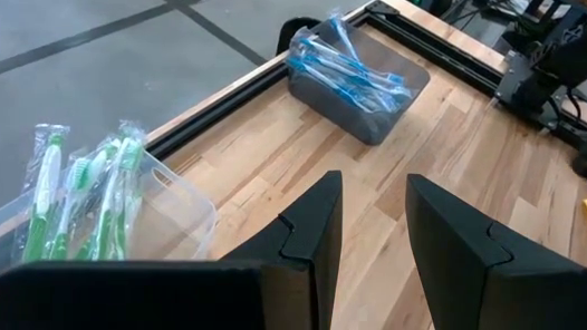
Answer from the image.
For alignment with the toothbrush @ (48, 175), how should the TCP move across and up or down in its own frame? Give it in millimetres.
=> left by 261 mm, down by 83 mm
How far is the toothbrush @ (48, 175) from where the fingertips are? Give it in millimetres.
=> 325 mm
